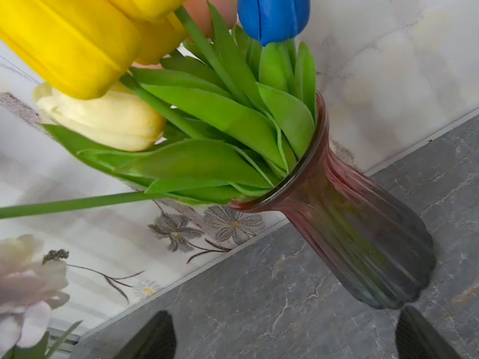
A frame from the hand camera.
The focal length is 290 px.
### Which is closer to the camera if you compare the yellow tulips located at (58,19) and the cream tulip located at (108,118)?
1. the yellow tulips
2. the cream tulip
1

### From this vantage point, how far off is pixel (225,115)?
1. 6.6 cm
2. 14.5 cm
2

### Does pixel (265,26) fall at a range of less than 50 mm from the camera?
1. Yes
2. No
2

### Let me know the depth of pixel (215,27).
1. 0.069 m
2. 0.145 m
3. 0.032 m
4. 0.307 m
2

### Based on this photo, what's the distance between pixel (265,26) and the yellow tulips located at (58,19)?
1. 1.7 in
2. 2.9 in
2

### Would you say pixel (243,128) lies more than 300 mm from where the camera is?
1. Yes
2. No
2

